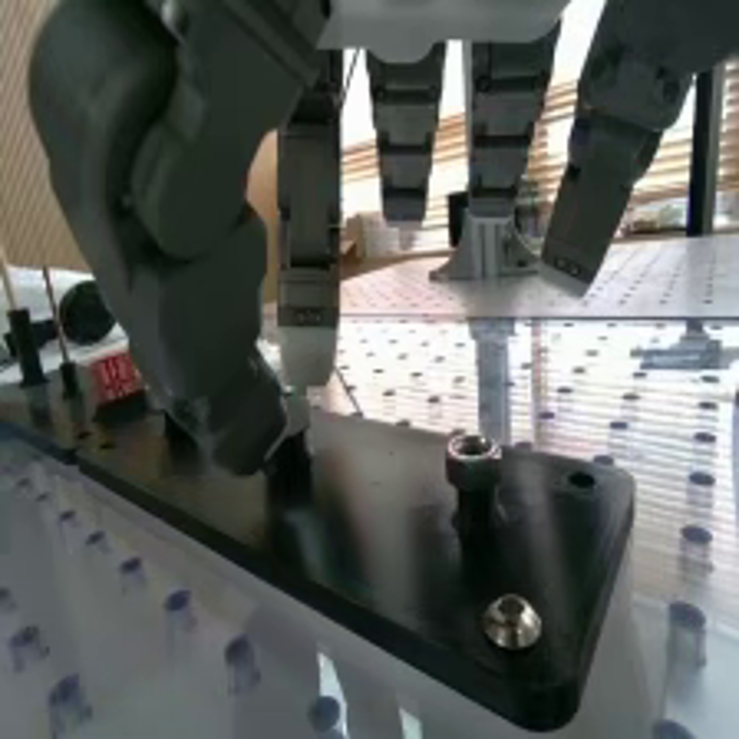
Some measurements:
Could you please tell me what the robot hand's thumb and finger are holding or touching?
A small dark object
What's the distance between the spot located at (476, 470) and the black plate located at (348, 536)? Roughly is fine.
roughly 3 centimeters
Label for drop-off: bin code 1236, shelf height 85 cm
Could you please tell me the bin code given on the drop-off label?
1236
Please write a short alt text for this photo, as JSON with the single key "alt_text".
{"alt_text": "A dark robotic hand reaching down to a black plate with shiny metal fittings, on a surface dotted with holes"}
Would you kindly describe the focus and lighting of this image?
Slightly blurry, with bright window backlight
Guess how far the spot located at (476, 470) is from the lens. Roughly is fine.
roughly 10 centimeters
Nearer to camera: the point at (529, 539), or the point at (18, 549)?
the point at (529, 539)
